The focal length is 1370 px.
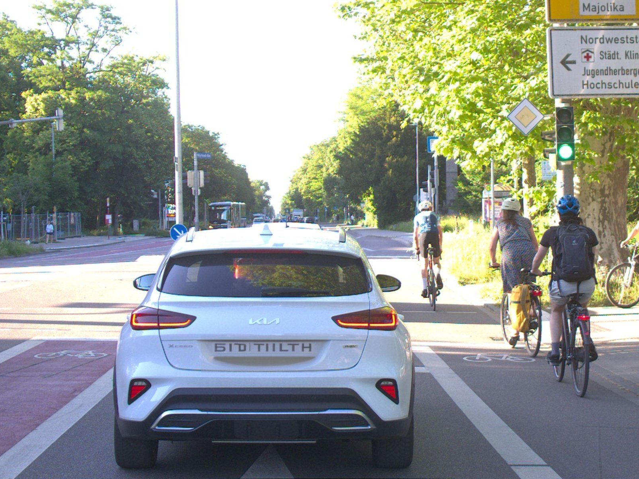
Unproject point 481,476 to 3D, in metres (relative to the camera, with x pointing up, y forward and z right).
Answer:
(-1.43, 8.27, 0.98)

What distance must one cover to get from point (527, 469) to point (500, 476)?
38 cm

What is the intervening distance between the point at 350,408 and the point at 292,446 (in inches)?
15.8

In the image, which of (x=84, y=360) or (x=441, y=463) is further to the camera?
(x=84, y=360)

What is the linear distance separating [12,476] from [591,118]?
15.5 m

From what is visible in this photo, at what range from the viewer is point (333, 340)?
24.8ft

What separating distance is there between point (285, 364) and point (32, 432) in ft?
10.6

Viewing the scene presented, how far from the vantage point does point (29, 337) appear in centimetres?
1770

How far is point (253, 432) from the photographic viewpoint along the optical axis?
24.6ft

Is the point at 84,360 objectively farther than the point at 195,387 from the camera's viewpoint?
Yes

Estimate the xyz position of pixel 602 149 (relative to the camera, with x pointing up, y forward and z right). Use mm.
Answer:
(1406, 21434, 4438)

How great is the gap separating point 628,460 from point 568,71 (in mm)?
12033

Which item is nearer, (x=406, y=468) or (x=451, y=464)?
(x=406, y=468)

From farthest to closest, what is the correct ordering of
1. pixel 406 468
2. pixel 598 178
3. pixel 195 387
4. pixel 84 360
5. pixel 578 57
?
pixel 598 178
pixel 578 57
pixel 84 360
pixel 406 468
pixel 195 387

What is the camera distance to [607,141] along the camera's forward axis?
23.8m

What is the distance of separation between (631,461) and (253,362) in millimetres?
2876

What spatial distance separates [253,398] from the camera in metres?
7.44

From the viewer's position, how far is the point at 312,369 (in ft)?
24.8

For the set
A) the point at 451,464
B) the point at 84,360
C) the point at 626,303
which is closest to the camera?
the point at 451,464

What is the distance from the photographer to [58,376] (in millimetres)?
13465

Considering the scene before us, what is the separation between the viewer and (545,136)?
2230cm

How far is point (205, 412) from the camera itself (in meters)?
7.54

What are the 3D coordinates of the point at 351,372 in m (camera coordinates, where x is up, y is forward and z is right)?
(-0.73, 7.59, 0.18)
